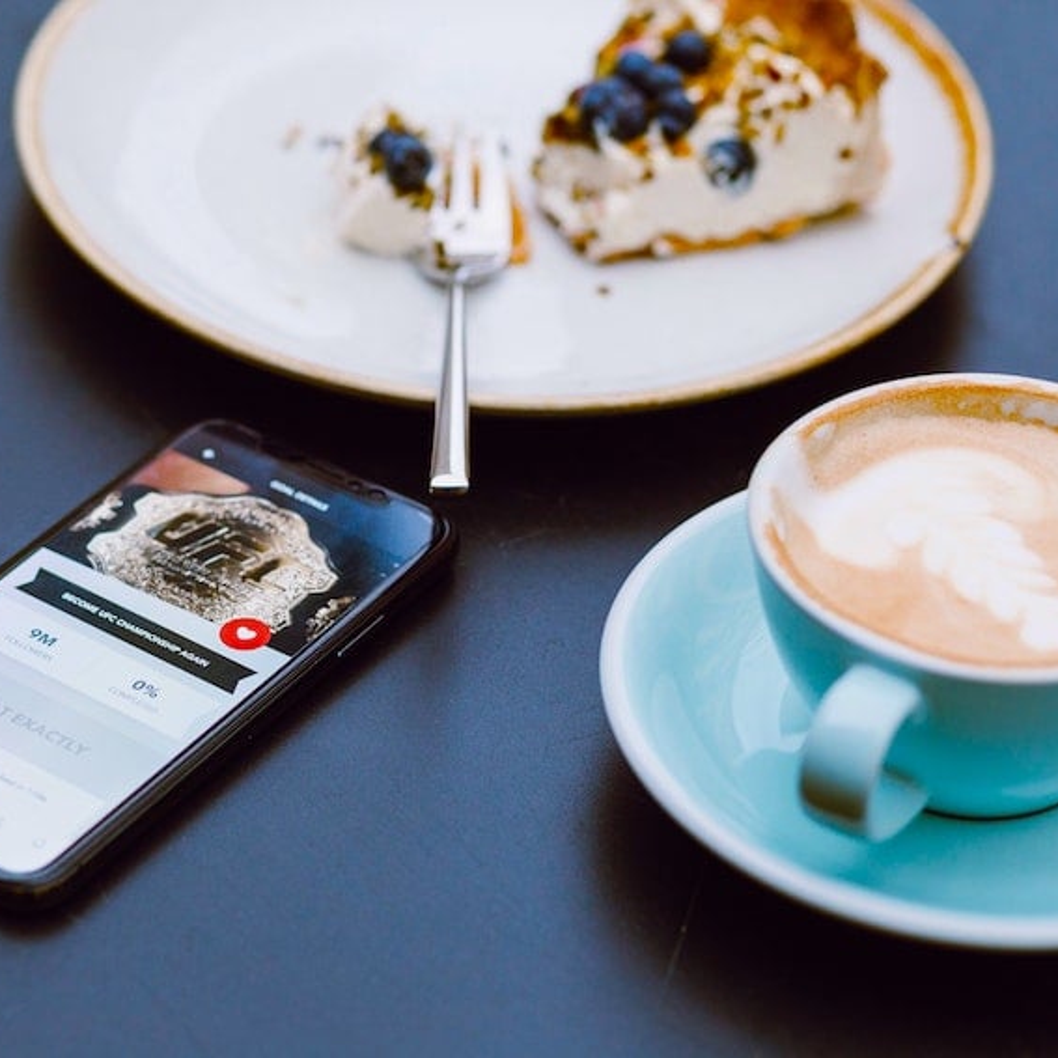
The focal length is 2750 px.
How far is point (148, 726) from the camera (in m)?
0.537
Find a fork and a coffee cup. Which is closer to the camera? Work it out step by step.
Fork: pixel (459, 269), depth ~ 67.6 cm
Coffee cup: pixel (986, 590), depth ~ 50.5 cm
Comparison: 50.5 < 67.6
Answer: coffee cup
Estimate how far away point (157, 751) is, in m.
0.532
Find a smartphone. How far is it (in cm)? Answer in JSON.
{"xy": [109, 663], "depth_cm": 55.1}
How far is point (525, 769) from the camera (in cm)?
54.9
